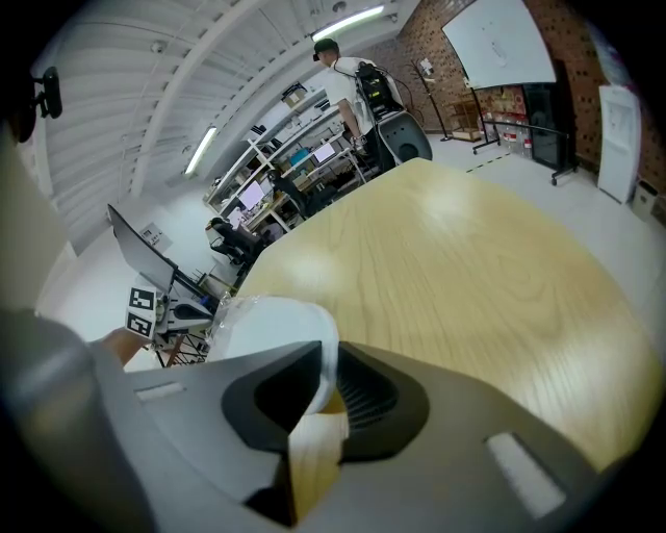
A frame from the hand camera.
proximity winner the spot at pixel (321, 272) vs the spot at pixel (386, 309): the spot at pixel (386, 309)
the spot at pixel (209, 211) depth (from camera): 3129 mm
camera-to-spot at pixel (429, 223) distance: 177 mm
the spot at pixel (323, 360) z distance from camera: 97 mm
the spot at pixel (214, 254) range from camera: 2922 mm
depth reading for the spot at pixel (276, 285): 312 mm
